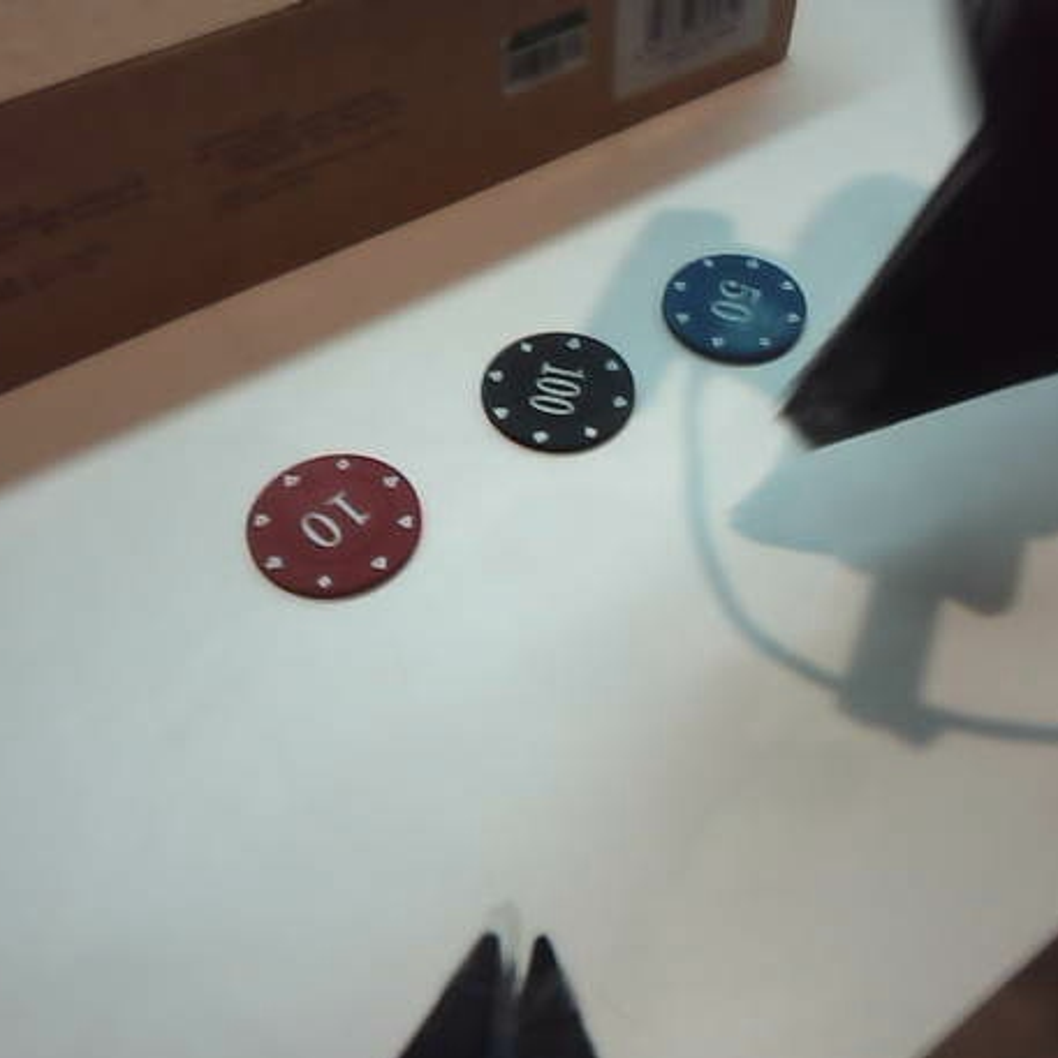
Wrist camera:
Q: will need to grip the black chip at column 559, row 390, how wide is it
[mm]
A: Approximately 38 millimeters.
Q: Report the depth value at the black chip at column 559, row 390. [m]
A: Somewhere near 0.263 meters.
